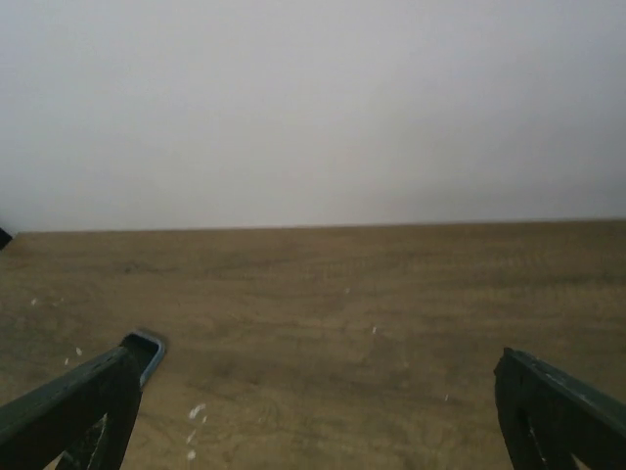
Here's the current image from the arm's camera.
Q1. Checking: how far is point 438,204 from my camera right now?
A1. 501 mm

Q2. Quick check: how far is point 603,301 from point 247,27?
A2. 457 mm

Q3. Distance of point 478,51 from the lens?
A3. 346 mm

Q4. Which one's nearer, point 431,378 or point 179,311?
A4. point 431,378

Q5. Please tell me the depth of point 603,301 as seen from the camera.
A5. 392 mm

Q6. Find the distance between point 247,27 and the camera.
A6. 375 mm

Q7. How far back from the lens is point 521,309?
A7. 410 mm

